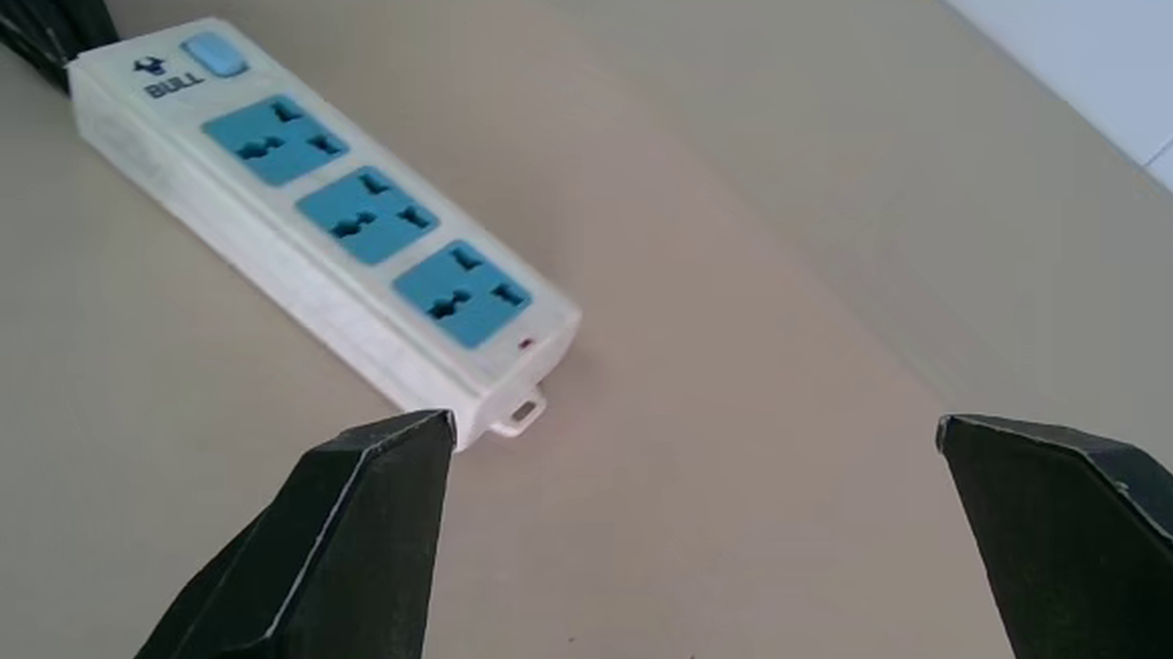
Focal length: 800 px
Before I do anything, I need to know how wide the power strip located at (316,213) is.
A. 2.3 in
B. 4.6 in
A
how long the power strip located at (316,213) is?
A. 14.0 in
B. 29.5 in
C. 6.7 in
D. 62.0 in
C
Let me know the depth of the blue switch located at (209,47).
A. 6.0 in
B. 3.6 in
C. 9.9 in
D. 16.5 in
C
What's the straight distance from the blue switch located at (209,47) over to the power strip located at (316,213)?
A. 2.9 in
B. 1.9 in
A
